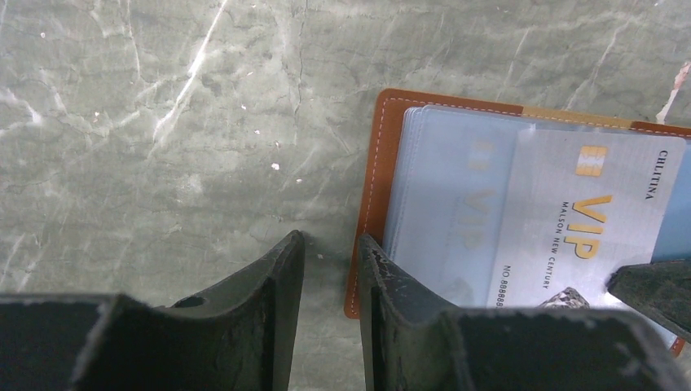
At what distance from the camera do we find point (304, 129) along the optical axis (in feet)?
0.458

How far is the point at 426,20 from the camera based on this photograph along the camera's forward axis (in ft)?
0.420

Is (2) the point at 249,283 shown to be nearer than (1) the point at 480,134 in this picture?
Yes

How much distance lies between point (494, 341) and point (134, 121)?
0.489ft

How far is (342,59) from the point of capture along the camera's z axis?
0.132 m

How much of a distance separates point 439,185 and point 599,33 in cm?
8.3

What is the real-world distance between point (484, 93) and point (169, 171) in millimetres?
130

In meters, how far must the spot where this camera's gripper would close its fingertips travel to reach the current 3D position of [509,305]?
0.083

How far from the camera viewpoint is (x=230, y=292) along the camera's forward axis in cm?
8.2

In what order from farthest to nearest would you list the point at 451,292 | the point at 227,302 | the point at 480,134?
the point at 451,292
the point at 480,134
the point at 227,302

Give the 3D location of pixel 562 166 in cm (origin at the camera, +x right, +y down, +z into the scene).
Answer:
(8.3, -1.2, 13.2)

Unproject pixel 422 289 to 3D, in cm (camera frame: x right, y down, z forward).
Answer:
(1.9, 2.3, 8.7)

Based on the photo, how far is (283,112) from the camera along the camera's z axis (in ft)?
0.450

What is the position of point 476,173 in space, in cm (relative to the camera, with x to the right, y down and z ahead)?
(5.0, -0.9, 13.2)

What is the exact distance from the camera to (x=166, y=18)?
126 millimetres

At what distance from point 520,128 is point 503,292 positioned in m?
0.069

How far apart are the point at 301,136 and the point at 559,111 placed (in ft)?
0.340

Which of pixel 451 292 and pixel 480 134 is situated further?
pixel 451 292

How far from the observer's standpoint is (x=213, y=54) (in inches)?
5.13

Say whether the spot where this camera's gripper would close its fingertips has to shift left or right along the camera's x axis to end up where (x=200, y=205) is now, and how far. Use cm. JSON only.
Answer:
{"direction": "left", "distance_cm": 5.5}

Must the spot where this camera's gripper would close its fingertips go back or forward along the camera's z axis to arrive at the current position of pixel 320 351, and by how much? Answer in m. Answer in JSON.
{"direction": "forward", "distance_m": 0.025}

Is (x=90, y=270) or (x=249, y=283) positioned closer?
(x=249, y=283)

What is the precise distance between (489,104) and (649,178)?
67 mm

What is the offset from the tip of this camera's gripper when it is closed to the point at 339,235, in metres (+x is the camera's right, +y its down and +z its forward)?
(0.004, -0.001, 0.005)

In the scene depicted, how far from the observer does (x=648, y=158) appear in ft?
0.431

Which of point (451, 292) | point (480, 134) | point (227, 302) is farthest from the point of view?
point (451, 292)

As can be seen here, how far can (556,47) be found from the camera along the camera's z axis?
13.2 centimetres
